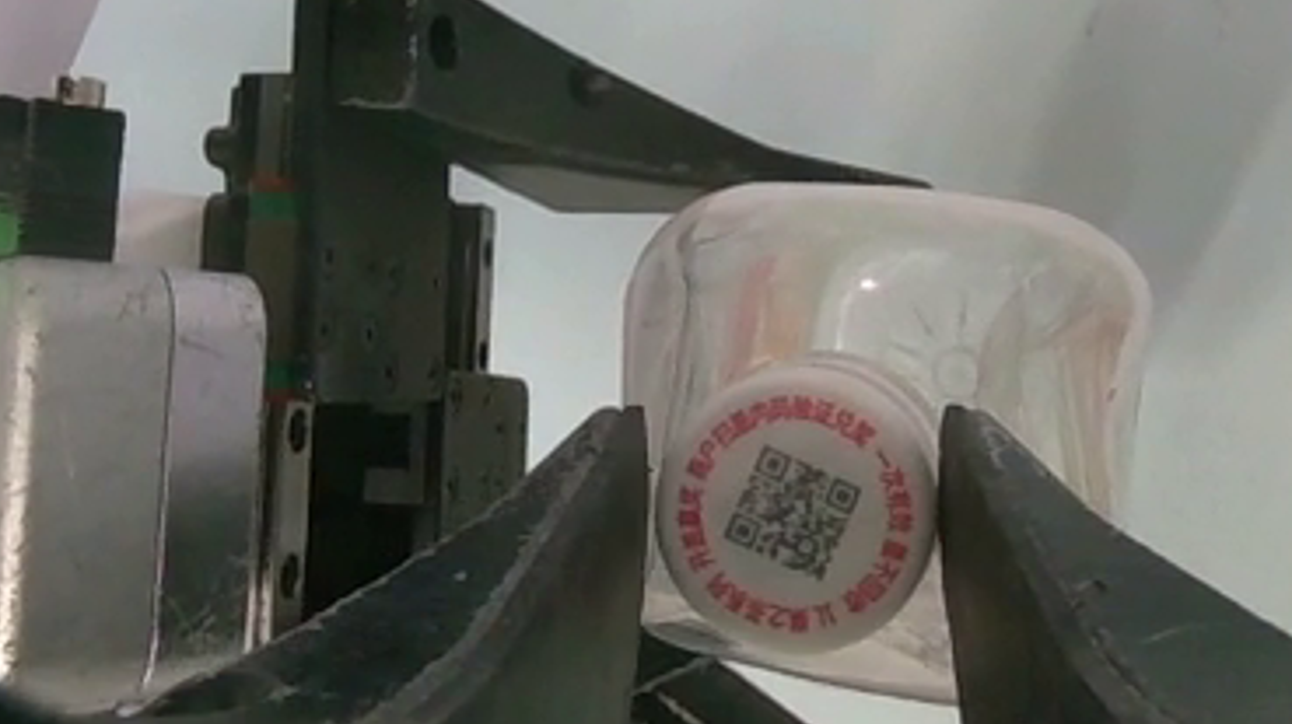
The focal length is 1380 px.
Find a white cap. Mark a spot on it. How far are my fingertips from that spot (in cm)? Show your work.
Where the fingertips would meet: pixel (788, 440), depth ≈ 14.9 cm
White cap: pixel (796, 519), depth ≈ 13.7 cm
Ahead = object depth − fingertip depth = 13.7 − 14.9 = -1.2 cm
Right of the fingertips ≈ 0.1 cm
Down from the fingertips ≈ 0.7 cm
Distance = √(ahead² + right² + down²) = √((-1.2)² + 0.1² + 0.7²) = 1.4 cm
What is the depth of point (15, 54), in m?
0.69
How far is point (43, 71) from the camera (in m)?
0.71
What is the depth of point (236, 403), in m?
0.14
